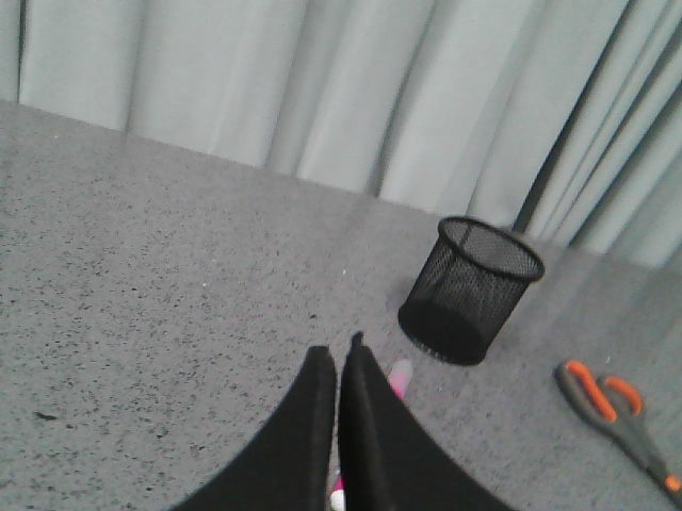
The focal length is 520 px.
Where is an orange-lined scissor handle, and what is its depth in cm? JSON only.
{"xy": [577, 367], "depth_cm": 46.6}
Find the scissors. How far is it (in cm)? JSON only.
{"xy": [610, 401], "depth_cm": 44.1}
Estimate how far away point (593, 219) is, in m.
0.803
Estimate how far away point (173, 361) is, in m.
0.327
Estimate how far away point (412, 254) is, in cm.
57.1
